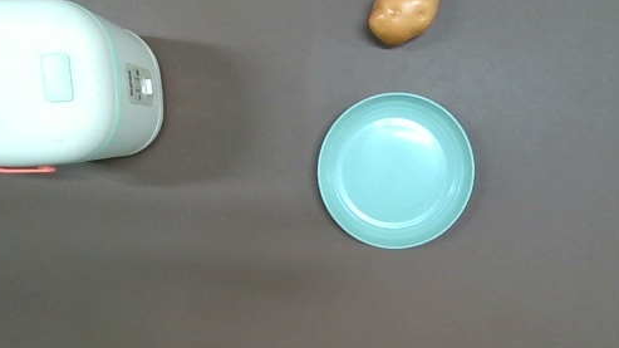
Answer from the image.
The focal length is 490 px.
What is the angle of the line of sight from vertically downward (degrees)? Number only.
8

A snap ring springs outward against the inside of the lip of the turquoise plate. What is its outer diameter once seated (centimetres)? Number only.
18

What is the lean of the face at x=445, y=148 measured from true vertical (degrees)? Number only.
74

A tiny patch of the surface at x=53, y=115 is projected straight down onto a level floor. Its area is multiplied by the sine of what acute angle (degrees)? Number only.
79

